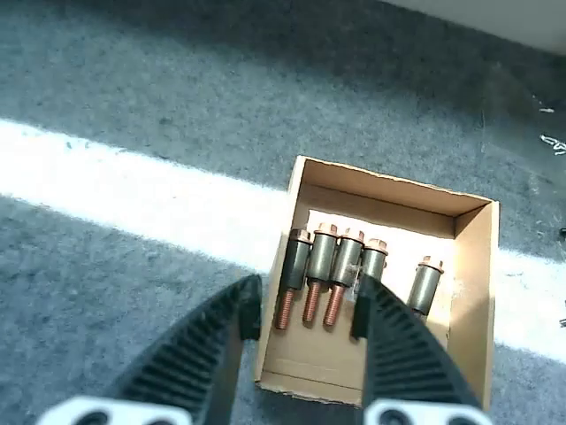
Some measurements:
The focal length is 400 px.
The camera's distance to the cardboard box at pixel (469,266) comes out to 30 cm.
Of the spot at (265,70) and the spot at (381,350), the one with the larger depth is the spot at (265,70).
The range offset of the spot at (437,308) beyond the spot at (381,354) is 22 cm.
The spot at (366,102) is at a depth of 35 cm.
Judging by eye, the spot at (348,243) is 30 cm from the camera.
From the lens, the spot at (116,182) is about 31 cm away.
